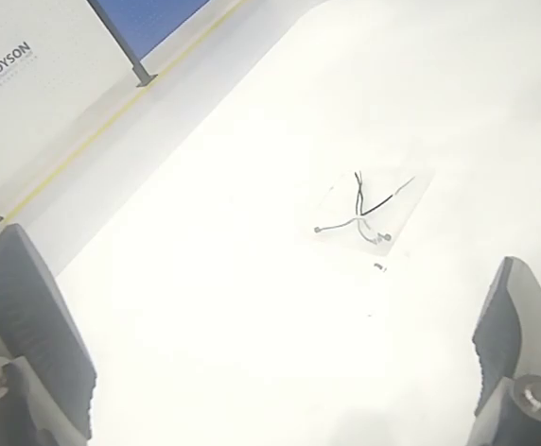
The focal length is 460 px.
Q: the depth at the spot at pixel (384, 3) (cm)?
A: 68.0 centimeters
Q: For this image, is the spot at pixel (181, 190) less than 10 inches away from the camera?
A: No
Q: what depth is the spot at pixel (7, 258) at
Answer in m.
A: 0.098 meters
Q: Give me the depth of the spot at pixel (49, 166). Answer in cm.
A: 299.0 centimeters
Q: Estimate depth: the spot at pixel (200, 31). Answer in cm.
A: 362.4 centimeters
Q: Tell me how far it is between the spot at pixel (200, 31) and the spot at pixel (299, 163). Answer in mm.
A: 3502 millimeters
